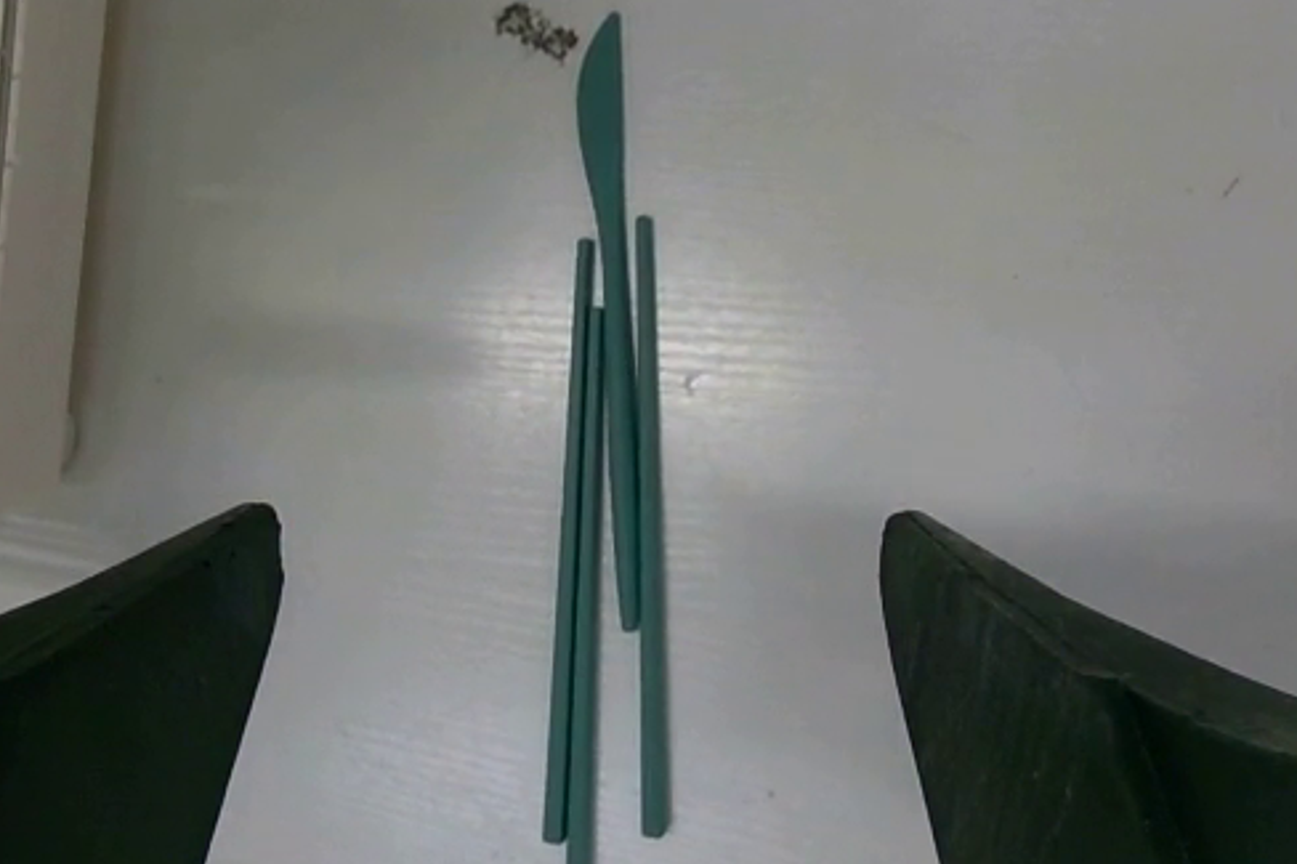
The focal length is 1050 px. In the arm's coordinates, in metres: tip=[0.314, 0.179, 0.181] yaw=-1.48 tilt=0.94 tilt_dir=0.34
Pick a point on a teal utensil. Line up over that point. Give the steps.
Teal utensil: pixel (601, 73)
Going straight down, the gripper lands at: (781, 478)
Error right in the picture ≈ -0.055 m
Error up in the picture ≈ 0.125 m
Picture right, in the arm's axes = (cos(yaw), sin(yaw)) = (cos(-1.48), sin(-1.48)) = (0.091, -0.996)
Picture up, in the arm's axes = (-sin(yaw), cos(yaw)) = (0.996, 0.091)
Move = error right × picture right + error up × picture up = -0.055 × (0.091, -0.996) + 0.125 × (0.996, 0.091) = (0.119, 0.066) m
Target = tip + move = (0.314, 0.179) + (0.119, 0.066) = (0.433, 0.245) m
Length of the move = √(0.119² + 0.066²) = 0.136 m
Lined up before the move (within 0.02 m)? 0.136 ≥ 0.02, so no
